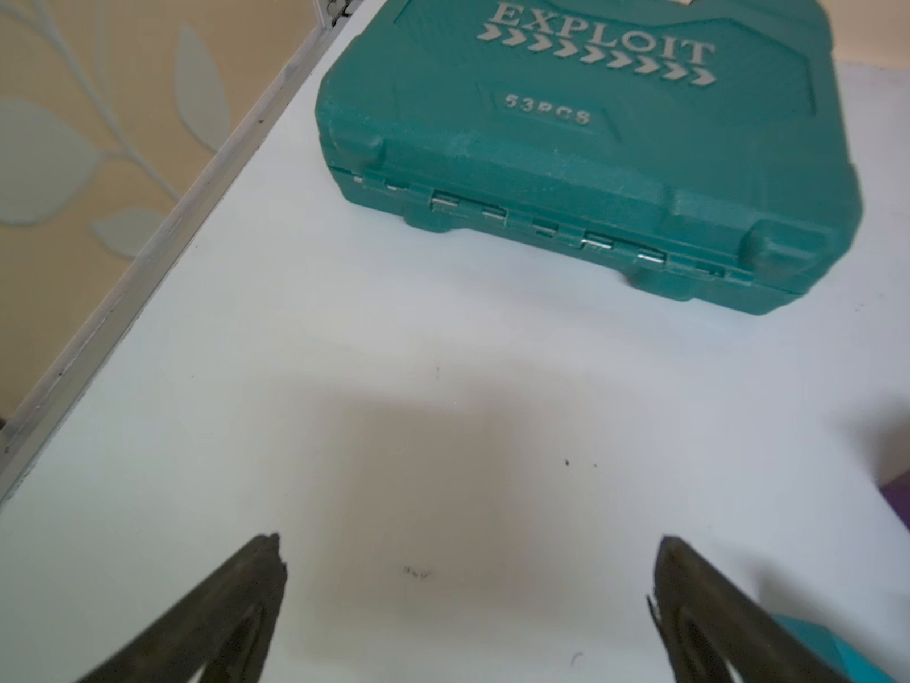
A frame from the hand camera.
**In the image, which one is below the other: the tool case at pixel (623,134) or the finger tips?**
the finger tips

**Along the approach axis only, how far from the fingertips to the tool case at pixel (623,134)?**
124 mm

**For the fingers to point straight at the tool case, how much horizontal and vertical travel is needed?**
right by 67 mm, up by 88 mm

